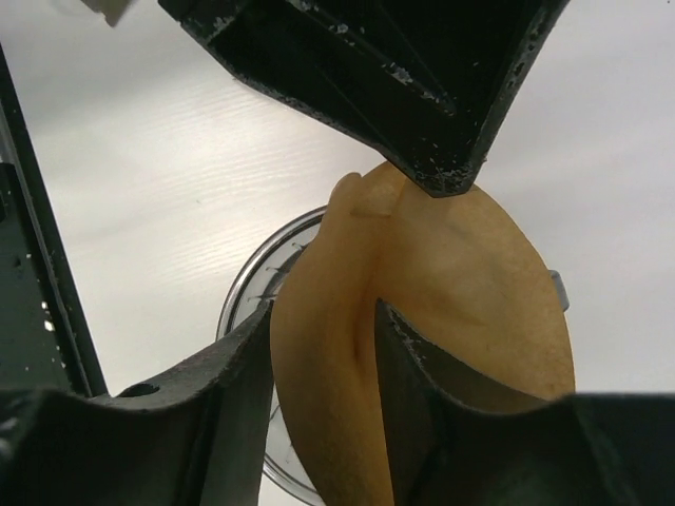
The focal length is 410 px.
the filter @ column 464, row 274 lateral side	Right.
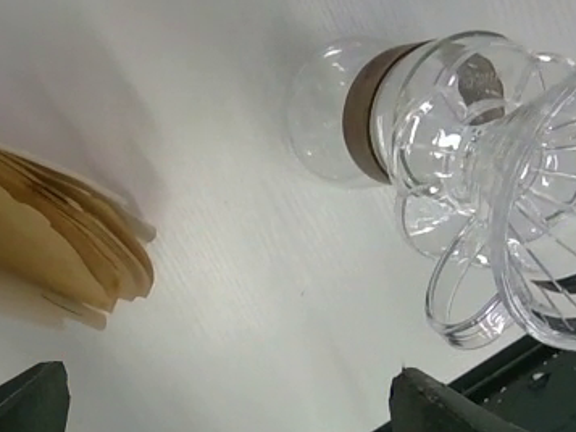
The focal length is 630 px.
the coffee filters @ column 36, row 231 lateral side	Left.
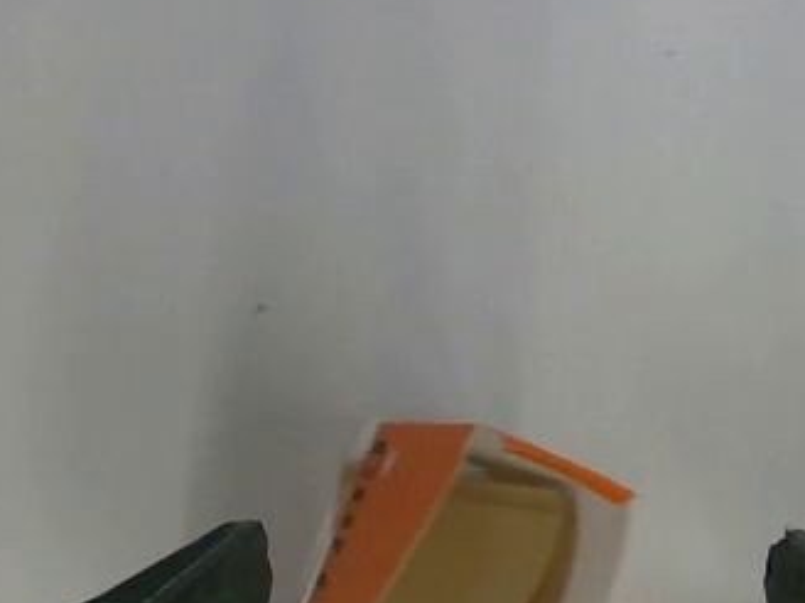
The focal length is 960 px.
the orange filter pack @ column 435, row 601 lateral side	Left.
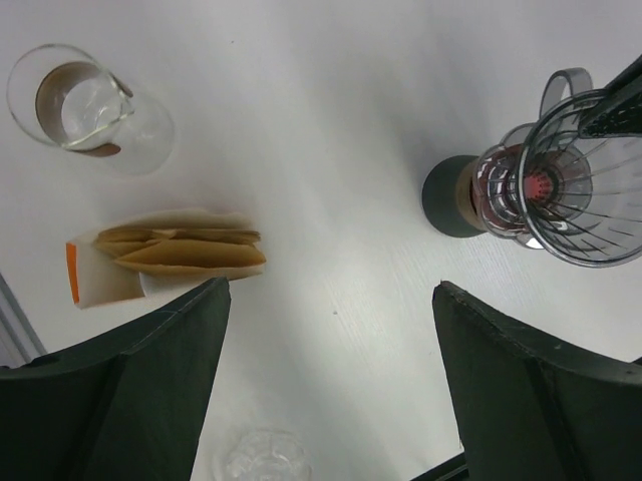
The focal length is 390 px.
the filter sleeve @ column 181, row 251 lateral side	Left.
